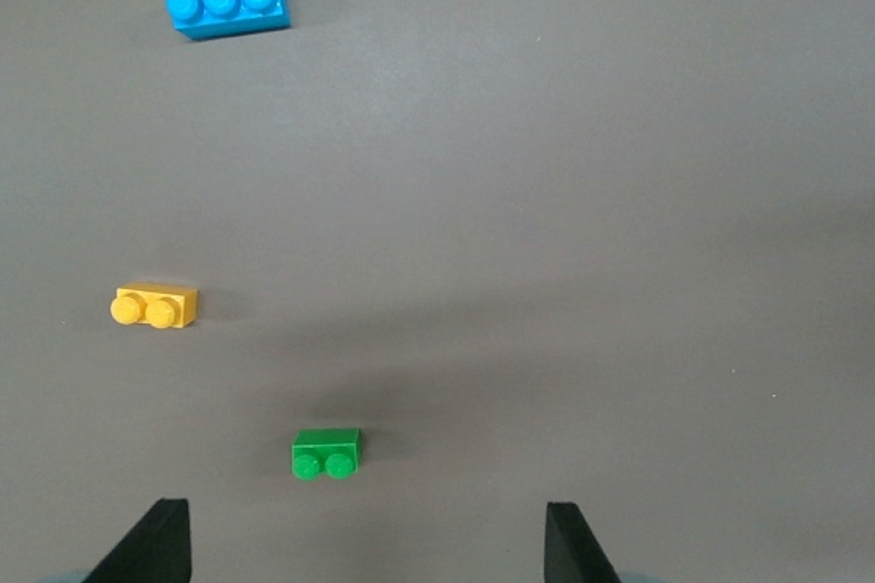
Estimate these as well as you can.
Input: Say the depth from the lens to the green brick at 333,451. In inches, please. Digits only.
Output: 23
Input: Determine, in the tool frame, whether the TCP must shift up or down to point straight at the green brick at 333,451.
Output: down
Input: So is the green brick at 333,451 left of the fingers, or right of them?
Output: left
